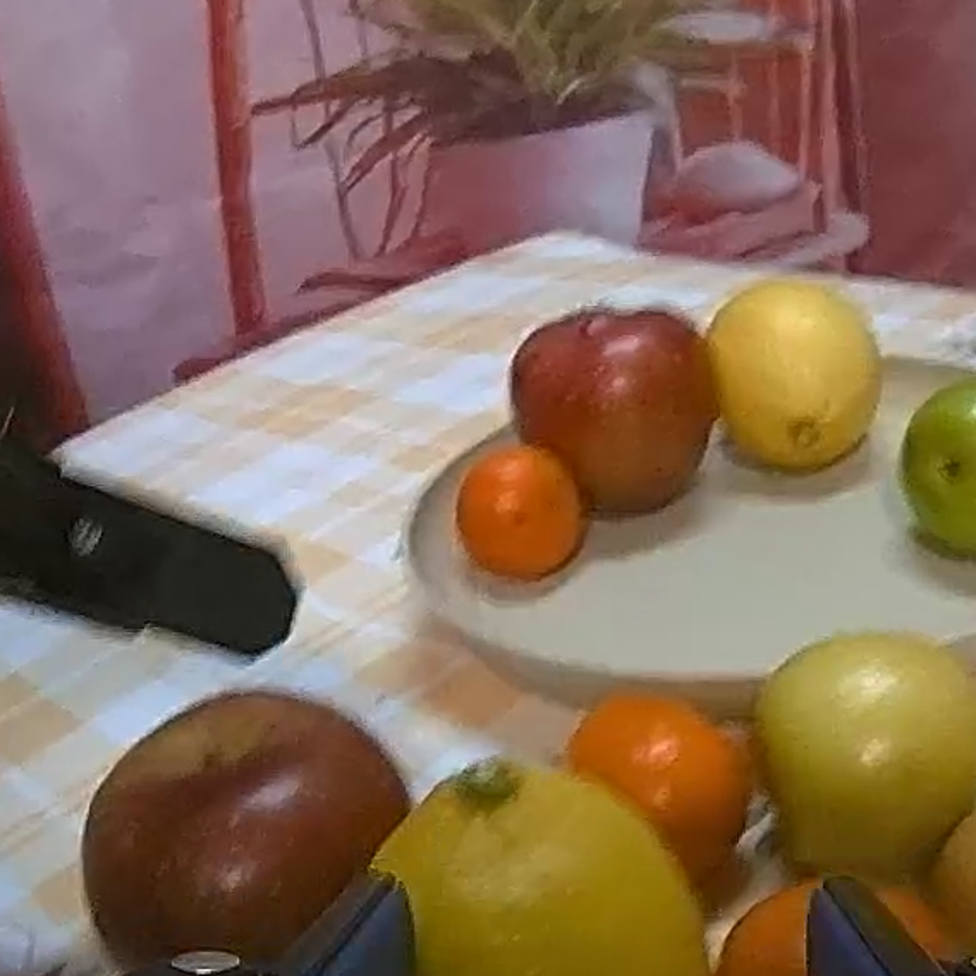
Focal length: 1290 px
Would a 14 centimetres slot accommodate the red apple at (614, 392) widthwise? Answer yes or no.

Yes

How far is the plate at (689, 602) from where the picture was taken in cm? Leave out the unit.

33.5

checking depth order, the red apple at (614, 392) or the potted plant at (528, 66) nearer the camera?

red apple

